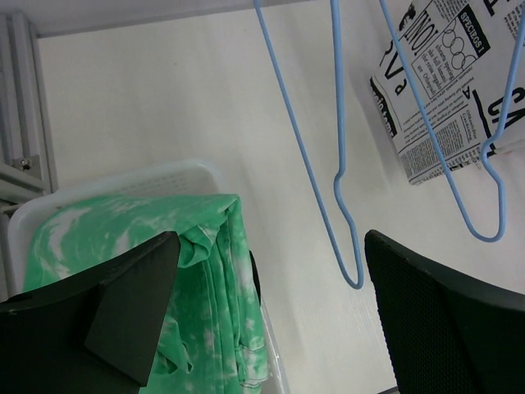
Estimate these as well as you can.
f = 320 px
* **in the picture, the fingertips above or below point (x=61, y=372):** above
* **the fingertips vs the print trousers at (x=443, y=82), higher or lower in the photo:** lower
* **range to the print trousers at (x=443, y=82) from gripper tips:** 41.4 cm
